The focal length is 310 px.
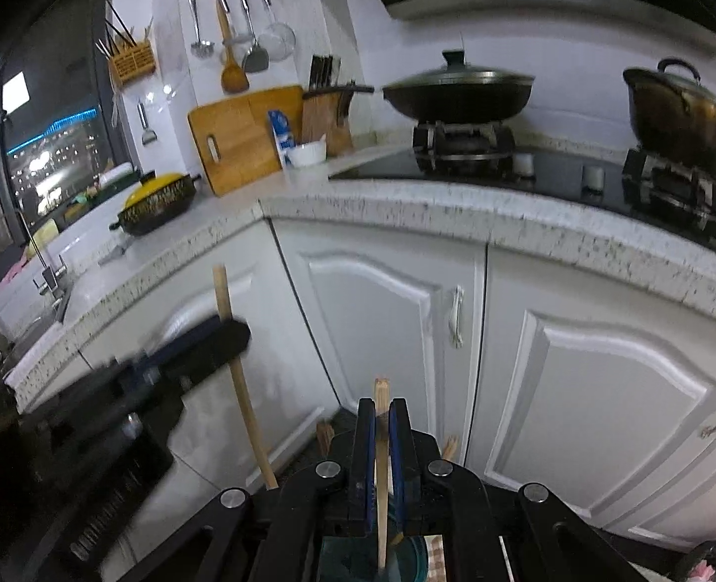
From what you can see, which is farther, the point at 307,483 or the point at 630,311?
the point at 630,311

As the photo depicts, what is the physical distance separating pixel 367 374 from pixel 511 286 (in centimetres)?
46.9

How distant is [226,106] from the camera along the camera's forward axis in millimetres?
710

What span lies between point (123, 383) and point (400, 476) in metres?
0.12

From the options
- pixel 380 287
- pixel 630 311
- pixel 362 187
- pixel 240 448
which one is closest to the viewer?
pixel 630 311

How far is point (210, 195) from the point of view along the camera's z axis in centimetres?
85.4

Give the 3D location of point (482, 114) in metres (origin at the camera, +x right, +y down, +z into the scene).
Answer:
(0.222, -0.339, 0.470)

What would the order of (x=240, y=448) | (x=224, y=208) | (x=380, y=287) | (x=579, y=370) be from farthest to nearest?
(x=240, y=448) → (x=224, y=208) → (x=380, y=287) → (x=579, y=370)

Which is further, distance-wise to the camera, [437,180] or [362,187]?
[362,187]

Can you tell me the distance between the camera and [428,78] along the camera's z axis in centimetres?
45.0

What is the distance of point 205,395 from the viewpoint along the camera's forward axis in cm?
59.0

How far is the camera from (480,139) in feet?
1.80

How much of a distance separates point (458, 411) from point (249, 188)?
73.4 centimetres

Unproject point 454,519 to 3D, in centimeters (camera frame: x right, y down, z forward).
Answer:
(2.2, 5.2, 5.4)

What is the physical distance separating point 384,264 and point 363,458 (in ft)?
1.35

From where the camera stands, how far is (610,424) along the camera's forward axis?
0.31m

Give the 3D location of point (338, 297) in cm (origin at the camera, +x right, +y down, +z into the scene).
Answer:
(-4.0, 1.4, 62.1)

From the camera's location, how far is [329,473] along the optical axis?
73 millimetres

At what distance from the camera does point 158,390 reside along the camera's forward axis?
0.08 metres

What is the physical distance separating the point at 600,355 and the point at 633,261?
0.491ft

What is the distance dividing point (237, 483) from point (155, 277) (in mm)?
616

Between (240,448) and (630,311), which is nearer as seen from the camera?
(630,311)

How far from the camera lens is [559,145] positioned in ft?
2.00
